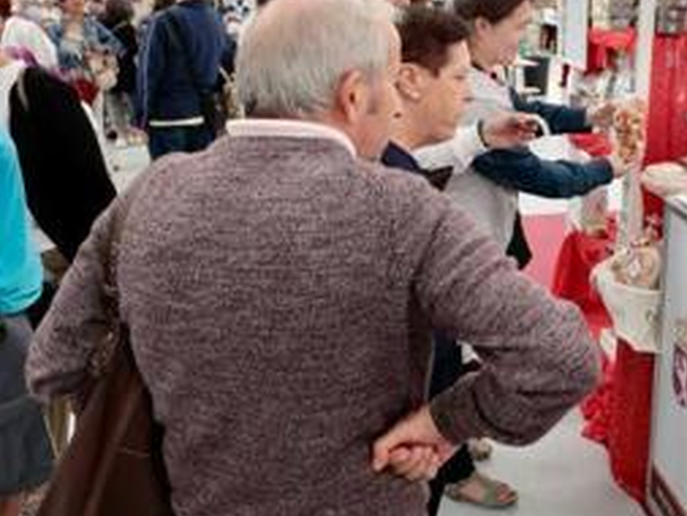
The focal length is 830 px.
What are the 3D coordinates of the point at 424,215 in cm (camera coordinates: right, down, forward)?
(10, -5, 101)

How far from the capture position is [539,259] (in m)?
5.25

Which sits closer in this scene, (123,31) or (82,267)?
(82,267)

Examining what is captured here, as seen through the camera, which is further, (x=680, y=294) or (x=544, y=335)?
(x=680, y=294)

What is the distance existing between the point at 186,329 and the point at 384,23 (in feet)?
1.50

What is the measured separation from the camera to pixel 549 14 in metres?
12.4

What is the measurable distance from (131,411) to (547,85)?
10473 millimetres

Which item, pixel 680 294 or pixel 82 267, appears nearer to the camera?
pixel 82 267

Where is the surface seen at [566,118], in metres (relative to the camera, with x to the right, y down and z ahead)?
(0.80, -0.51, 2.91)

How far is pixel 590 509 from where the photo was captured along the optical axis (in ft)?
9.13

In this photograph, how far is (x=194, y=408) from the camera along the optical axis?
1.14m

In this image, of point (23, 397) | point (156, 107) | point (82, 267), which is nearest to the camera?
point (82, 267)

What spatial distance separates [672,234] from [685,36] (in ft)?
2.02

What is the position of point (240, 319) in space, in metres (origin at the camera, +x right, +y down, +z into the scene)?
(-0.11, 0.07, 1.04)

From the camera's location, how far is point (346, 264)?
996 mm

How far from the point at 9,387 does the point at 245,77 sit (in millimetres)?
1176

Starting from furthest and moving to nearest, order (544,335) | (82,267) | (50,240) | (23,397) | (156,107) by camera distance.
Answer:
1. (156,107)
2. (50,240)
3. (23,397)
4. (82,267)
5. (544,335)

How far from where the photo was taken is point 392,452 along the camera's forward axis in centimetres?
109

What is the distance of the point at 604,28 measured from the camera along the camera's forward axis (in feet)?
18.9

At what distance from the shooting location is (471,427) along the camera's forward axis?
106 centimetres

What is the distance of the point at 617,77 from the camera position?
15.8 ft

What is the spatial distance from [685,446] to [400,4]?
1842 mm

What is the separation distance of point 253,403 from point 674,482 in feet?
6.04
